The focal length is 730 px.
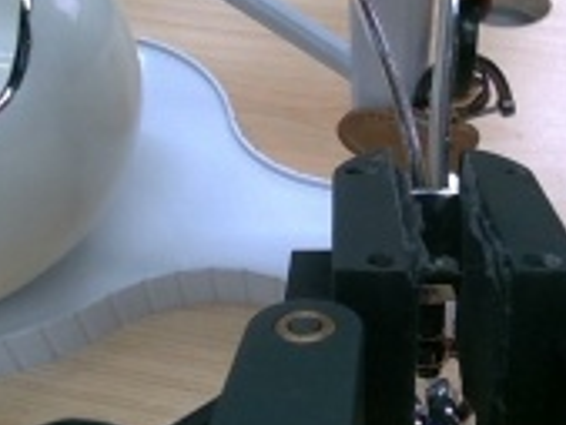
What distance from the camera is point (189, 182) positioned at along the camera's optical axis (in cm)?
25.8

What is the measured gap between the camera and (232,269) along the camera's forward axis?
0.747ft

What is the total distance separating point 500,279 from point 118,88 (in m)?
0.146

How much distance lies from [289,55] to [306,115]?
4.6cm

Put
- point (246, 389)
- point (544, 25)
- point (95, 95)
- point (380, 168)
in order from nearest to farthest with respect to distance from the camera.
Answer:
point (246, 389), point (380, 168), point (95, 95), point (544, 25)

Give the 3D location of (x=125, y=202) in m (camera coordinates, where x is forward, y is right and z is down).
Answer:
(0.252, -0.052, -0.004)

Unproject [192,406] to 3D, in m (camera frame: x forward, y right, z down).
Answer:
(0.211, -0.024, 0.054)

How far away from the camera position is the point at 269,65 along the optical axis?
328mm

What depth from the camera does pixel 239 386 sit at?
0.065 meters

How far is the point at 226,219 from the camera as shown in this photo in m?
0.243

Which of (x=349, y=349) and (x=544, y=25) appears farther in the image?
(x=544, y=25)

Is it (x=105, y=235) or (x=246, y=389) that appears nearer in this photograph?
(x=246, y=389)

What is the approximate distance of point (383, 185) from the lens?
9.6 cm

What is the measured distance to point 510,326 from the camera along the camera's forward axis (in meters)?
0.076

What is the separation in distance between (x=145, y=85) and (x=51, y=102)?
0.130m

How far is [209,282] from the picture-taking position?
232mm

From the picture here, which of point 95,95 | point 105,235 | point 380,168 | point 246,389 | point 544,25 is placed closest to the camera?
point 246,389

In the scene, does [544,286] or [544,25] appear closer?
[544,286]

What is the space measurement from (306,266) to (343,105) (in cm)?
22.0

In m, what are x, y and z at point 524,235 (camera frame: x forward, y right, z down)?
(0.081, 0.028, 0.003)

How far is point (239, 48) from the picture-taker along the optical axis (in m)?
0.338

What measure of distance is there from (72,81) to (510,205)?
12.6cm

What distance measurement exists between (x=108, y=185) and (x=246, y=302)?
0.186 feet
